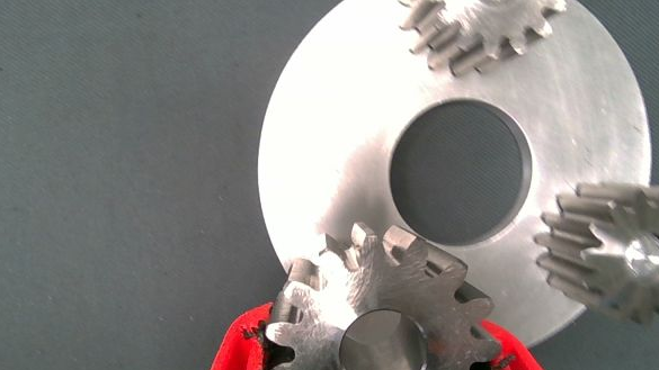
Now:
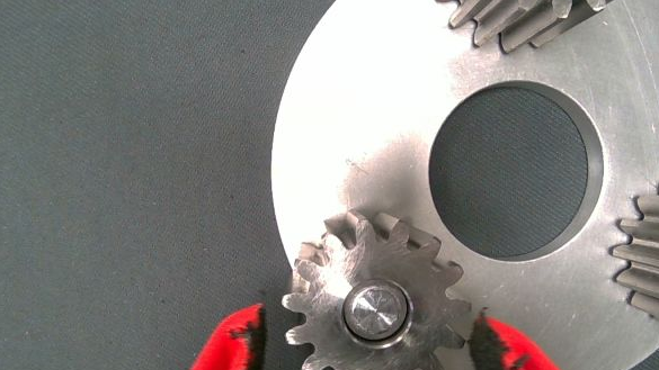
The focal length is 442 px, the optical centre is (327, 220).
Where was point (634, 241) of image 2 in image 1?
[555, 233]
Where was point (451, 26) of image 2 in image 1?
[411, 51]
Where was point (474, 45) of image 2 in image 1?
[430, 67]
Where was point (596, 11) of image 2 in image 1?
[518, 52]
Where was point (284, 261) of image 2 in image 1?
[269, 243]
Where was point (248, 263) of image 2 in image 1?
[238, 243]
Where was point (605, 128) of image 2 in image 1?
[535, 141]
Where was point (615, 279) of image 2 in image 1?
[538, 262]
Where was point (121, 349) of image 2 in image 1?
[129, 312]
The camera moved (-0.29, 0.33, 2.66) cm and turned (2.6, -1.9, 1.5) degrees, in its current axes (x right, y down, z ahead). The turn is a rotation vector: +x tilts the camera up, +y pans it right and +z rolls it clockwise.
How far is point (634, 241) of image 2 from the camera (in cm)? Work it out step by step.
Match in image 1: (555, 233)
Lens distortion: small
Without the rotation = (555, 233) rotated by (-2.6, 1.9, -1.5) degrees = (575, 247)
Parallax in x = 575 - 634 = -59 px
Pixels from centre = 575 - 327 = 248 px
Depth = (focal length · move right - pixels from centre · move ahead) / parallax = (442 · (-0.29) - 248 · 2.66) / (-59) = (-128.18 - 659.68) / (-59) = -787.86 / (-59) = 13.4 cm
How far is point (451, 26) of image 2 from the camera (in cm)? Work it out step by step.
Match in image 1: (411, 51)
Lens distortion: small
Without the rotation = (411, 51) rotated by (-2.6, 1.9, -1.5) degrees = (421, 70)
Parallax in y = 70 - 26 = 44 px
Pixels from centre = 70 - 220 = -150 px
Depth = (focal length · move down - pixels from centre · move ahead) / parallax = (442 · 0.33 - (-150) · 2.66) / 44 = (145.86 - (-399)) / 44 = 544.86 / 44 = 12.4 cm
